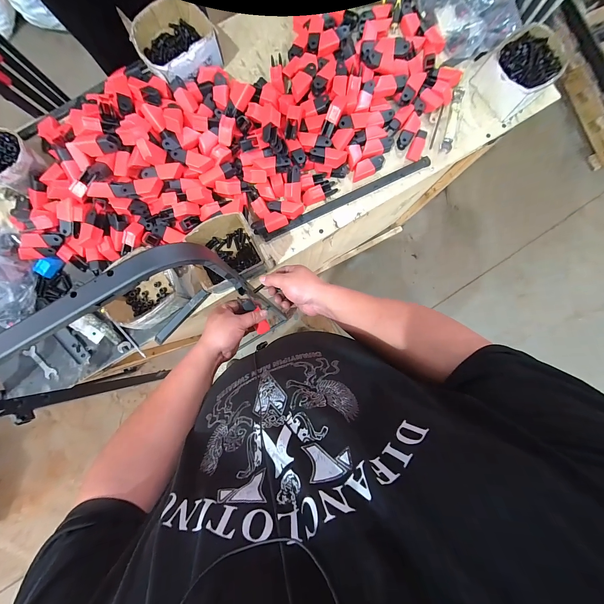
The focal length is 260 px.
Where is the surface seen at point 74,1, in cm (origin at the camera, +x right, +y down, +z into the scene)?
(-69.9, -92.4, 79.7)

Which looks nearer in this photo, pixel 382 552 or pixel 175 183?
pixel 382 552

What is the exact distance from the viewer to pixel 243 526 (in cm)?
18.3

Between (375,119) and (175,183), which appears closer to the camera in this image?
(175,183)

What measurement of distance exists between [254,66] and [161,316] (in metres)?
0.694

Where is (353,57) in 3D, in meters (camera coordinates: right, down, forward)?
(0.130, -0.611, 0.648)

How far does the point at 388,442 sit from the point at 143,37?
37.97 inches

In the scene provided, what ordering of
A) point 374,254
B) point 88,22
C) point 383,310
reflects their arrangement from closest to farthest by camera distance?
point 383,310, point 88,22, point 374,254

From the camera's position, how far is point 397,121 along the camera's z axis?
65.7cm

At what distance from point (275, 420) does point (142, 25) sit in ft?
2.979

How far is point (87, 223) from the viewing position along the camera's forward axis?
580mm

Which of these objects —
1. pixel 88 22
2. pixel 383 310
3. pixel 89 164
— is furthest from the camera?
pixel 88 22

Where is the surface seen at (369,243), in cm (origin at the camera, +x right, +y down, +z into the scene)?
(36.4, -31.5, 138.7)

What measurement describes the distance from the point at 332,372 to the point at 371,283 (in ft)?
4.080

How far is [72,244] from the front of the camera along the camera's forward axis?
599 millimetres

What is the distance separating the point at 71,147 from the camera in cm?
55.2

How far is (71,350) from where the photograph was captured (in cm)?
61.8

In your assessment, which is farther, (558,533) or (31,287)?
(31,287)

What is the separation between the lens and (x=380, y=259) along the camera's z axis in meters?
1.473

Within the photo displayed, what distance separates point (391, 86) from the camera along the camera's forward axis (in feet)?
2.104

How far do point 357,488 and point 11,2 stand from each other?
2.648 metres

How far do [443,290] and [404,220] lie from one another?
48.3cm

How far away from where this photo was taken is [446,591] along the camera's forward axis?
12.5 centimetres
